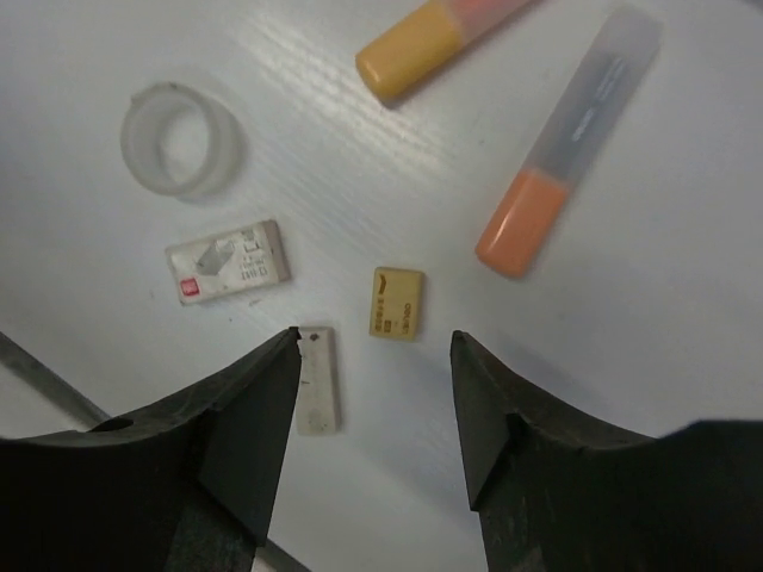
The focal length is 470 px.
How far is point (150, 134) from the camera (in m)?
0.229
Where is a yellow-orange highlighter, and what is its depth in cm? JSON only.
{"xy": [435, 42], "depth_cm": 19.2}
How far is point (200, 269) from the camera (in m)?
0.224
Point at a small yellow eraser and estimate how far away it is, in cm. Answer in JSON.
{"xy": [396, 303], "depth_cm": 21.7}
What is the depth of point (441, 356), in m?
0.228
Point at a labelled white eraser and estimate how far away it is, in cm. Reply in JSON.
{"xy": [227, 262], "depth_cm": 22.1}
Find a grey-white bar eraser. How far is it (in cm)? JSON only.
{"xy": [317, 379], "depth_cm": 23.0}
